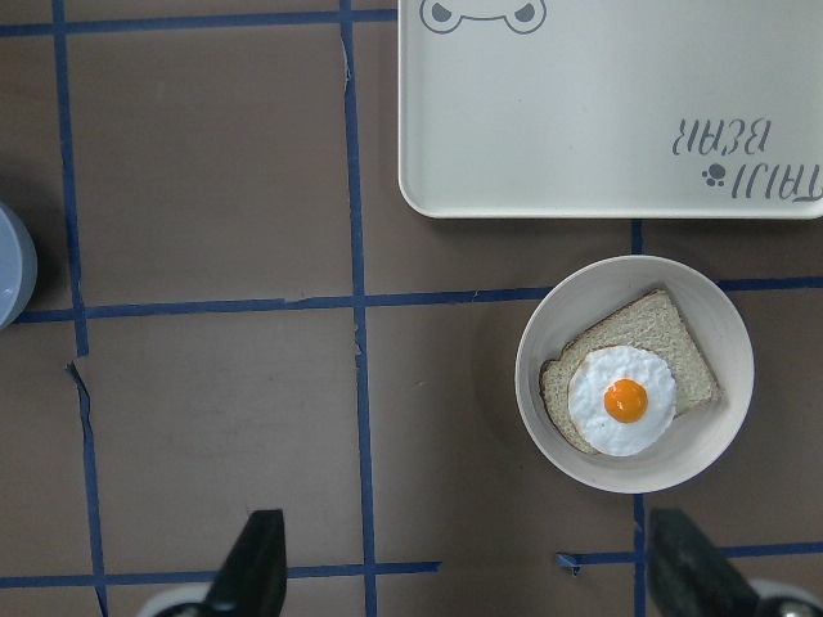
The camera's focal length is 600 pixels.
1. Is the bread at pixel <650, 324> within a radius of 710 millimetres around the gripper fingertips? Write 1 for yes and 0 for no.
1
